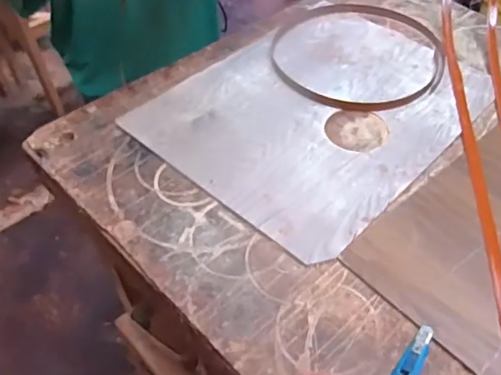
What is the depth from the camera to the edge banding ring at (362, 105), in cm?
113.7
